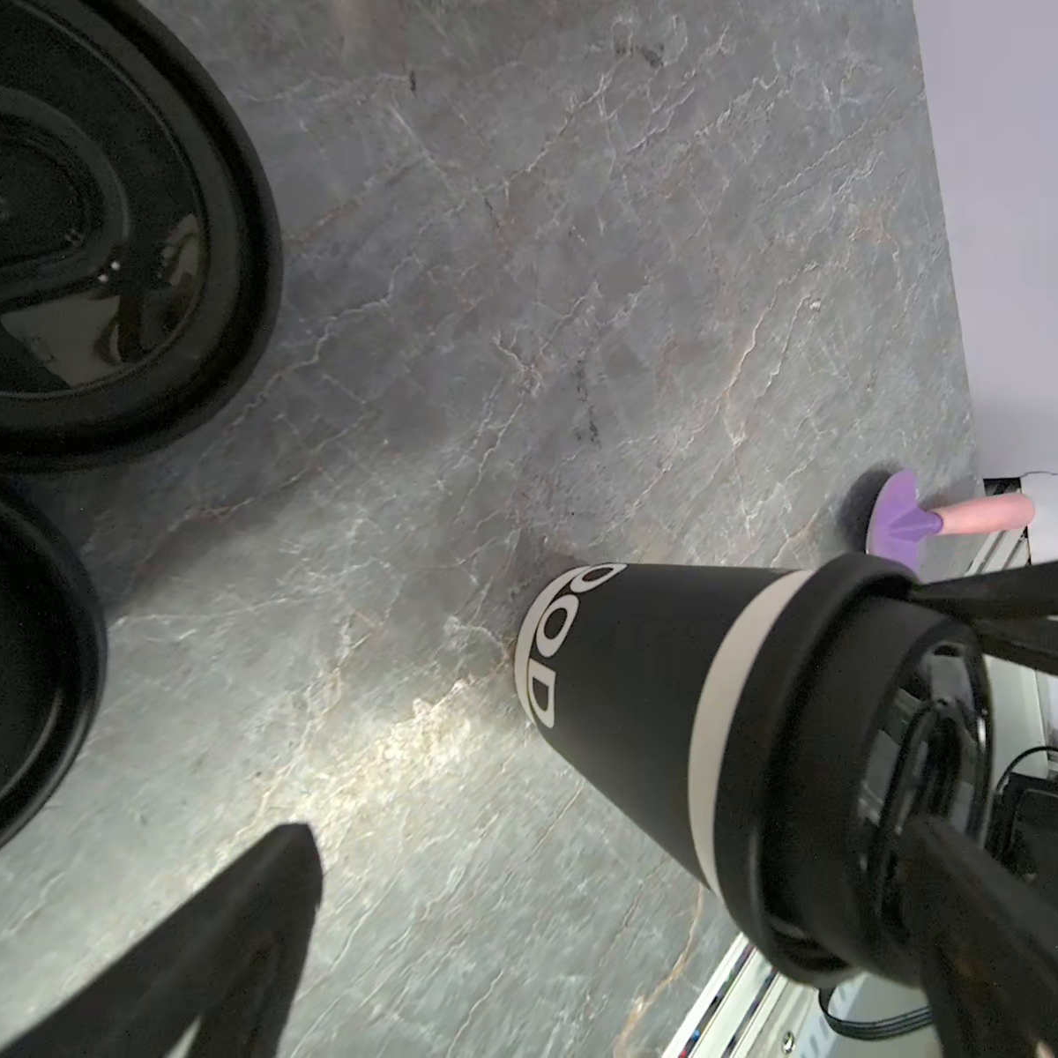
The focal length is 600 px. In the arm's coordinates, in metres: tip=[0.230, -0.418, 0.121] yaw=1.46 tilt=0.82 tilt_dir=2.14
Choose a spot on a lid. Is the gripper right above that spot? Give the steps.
Lid: at (9, 218)
Where the gripper would land: (363, 710)
Error right in the image ≈ -0.072 m
Error up in the image ≈ 0.101 m
Image right, in the arm's axes = (cos(yaw), sin(yaw)) = (cos(1.46), sin(1.46)) = (0.111, 0.994)
Image up, in the arm's axes = (-sin(yaw), cos(yaw)) = (-0.994, 0.111)
Move = error right * image right + error up * image up = -0.072 * (0.111, 0.994) + 0.101 * (-0.994, 0.111) = (-0.108, -0.060) m
Goal = tip + move = (0.230, -0.418) + (-0.108, -0.060) = (0.122, -0.478) m
Length of the move = sqrt((-0.108)^2 + (-0.060)^2) = 0.124 m
Lined up (within 0.02 m)? 0.124 >= 0.02, so no
